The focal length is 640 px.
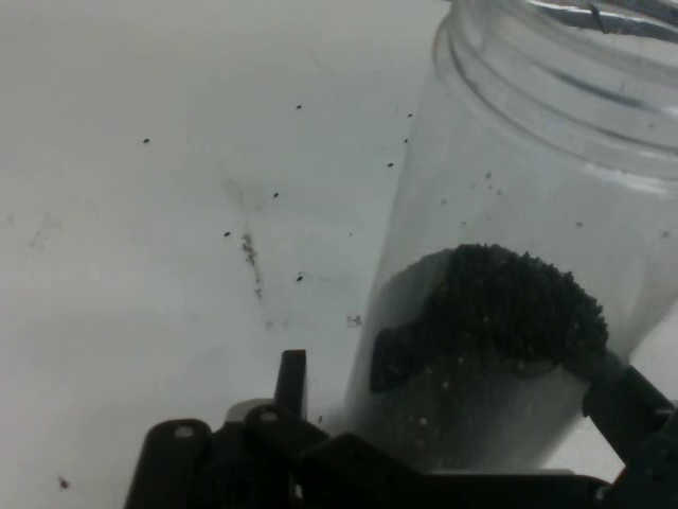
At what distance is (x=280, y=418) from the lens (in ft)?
0.430

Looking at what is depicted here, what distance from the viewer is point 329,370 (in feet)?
0.841

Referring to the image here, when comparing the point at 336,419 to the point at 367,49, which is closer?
the point at 336,419

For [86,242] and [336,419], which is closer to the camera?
[336,419]

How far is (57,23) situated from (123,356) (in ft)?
0.844

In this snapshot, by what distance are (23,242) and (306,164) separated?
141 mm

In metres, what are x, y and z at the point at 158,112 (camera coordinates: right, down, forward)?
(-0.100, -0.078, 0.356)

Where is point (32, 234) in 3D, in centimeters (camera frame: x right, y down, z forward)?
(-13.6, -0.9, 28.7)

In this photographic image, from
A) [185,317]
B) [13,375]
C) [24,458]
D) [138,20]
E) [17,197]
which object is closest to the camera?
[24,458]

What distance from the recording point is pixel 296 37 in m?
0.429

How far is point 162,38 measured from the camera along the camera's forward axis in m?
0.407

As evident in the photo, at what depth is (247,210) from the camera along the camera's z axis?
12.31 inches

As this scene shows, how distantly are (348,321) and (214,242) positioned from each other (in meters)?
0.074

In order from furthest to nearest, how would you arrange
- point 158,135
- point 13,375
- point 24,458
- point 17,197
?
point 158,135, point 17,197, point 13,375, point 24,458

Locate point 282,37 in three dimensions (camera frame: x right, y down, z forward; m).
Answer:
(-0.038, -0.144, 0.427)

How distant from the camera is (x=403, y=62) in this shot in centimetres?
42.3

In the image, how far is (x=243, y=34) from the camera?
0.423 m

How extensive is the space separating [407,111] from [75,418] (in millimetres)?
250

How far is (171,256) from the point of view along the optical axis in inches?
11.32

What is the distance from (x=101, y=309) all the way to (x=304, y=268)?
0.287 feet

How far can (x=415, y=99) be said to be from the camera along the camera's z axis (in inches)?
15.57

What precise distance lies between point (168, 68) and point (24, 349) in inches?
8.03

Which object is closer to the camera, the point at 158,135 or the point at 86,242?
the point at 86,242
